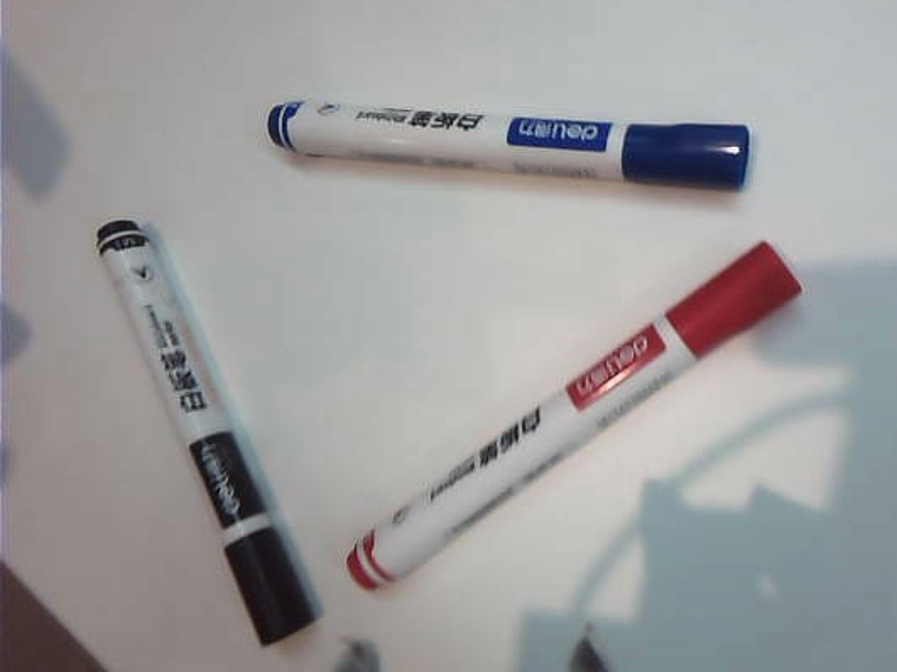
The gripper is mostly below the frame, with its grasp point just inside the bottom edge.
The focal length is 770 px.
Q1. How far does the blue-capped marker seen at (700, 154) sit to either side of the jaws? Report lengths in mm. Number only. Count left as positive.
A1. -44

Q2. How far the fingers are from the black marker seen at (267, 579)? Report lengths in mm. Number only.
A2. 153

Q3. does the red marker seen at (755, 284) fall within 300 millimeters of gripper tips
A3. yes

